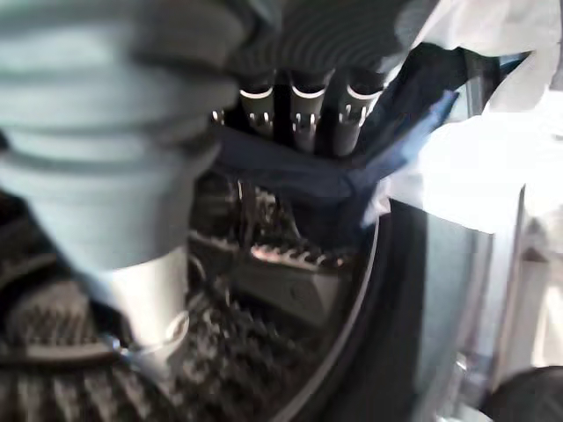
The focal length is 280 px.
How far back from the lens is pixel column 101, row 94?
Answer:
0.046 m
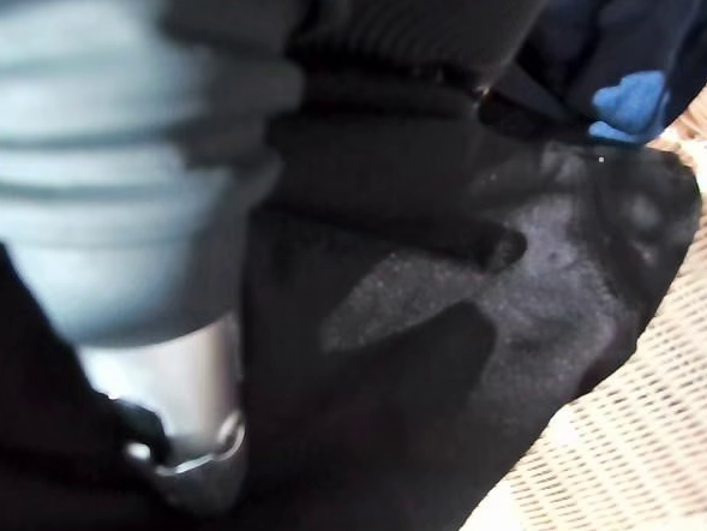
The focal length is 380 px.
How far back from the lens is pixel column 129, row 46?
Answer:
0.070 m
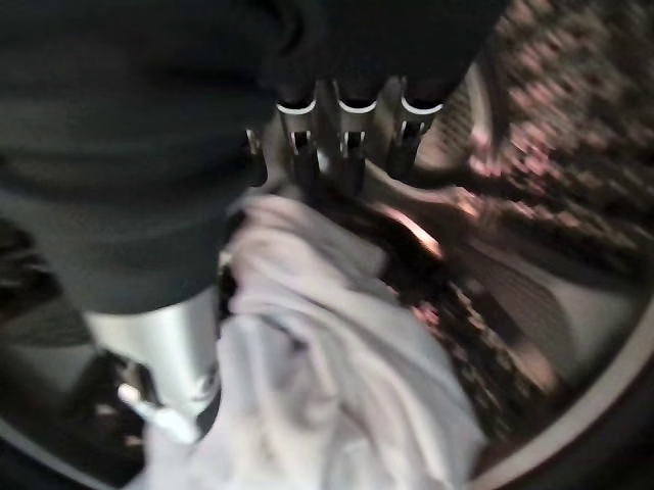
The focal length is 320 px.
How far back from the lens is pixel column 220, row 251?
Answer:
0.087 m
